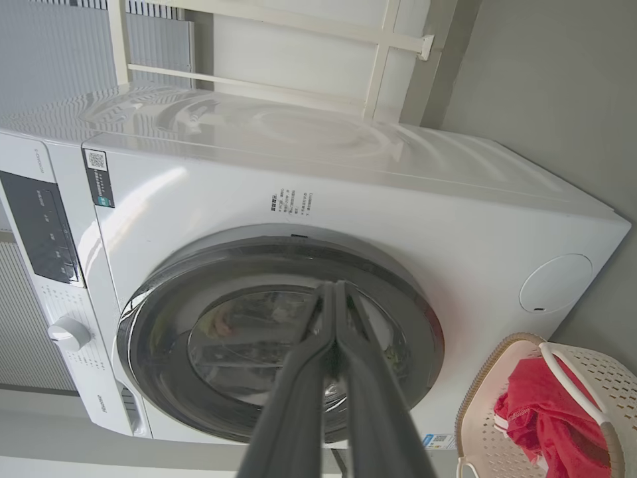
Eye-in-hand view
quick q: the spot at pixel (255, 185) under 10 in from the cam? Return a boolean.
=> False
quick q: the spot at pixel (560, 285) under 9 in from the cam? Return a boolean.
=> False
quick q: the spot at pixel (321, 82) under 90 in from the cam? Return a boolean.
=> True
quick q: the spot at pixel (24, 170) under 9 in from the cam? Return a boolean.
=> False
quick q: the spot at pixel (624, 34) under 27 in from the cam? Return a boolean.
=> True
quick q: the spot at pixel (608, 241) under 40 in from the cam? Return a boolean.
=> True
